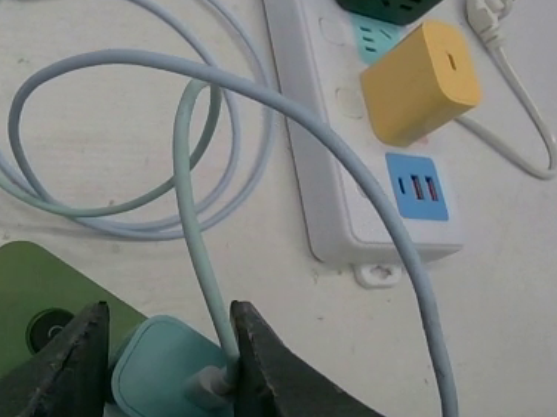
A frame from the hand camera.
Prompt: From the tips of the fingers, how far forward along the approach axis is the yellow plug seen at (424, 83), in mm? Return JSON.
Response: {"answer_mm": 129}

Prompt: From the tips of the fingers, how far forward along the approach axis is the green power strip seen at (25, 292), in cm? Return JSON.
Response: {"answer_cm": 2.3}

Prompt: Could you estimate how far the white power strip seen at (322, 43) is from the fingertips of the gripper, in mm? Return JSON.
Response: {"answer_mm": 185}

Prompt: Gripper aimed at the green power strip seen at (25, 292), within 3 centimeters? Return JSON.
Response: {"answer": false}

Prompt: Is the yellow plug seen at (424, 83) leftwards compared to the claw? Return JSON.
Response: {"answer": false}

